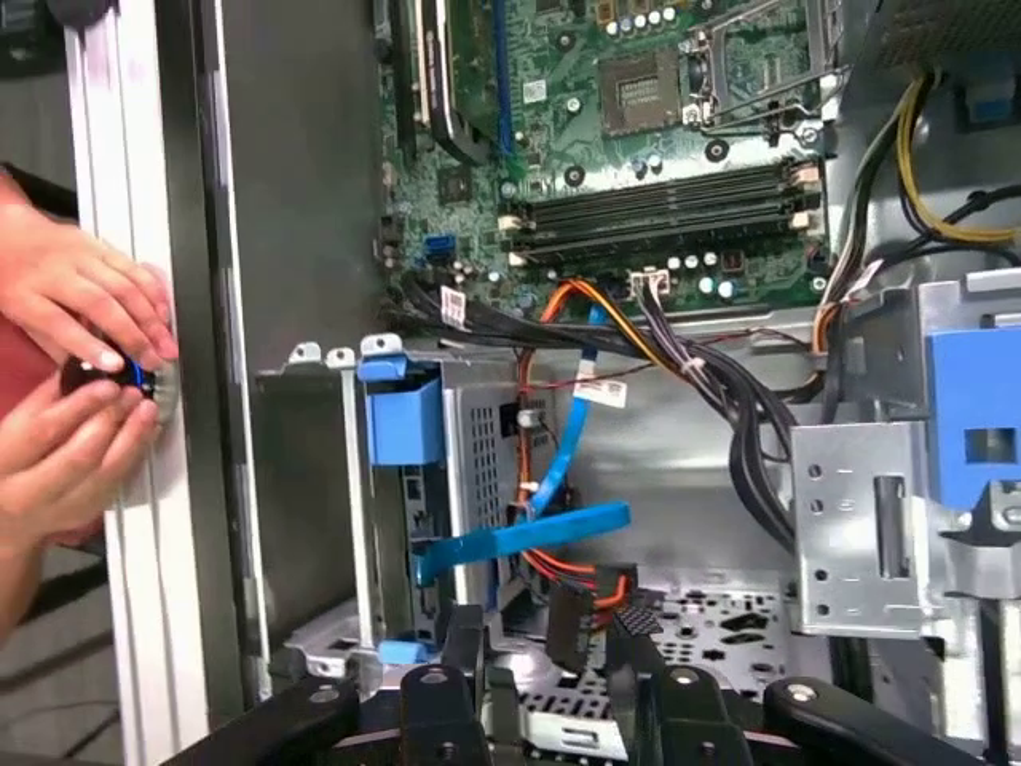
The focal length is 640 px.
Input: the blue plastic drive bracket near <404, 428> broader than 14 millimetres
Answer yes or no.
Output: Yes.
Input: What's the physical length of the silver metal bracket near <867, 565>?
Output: 60 millimetres.
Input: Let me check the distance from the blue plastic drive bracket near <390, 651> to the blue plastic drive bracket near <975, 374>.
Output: 204 millimetres.
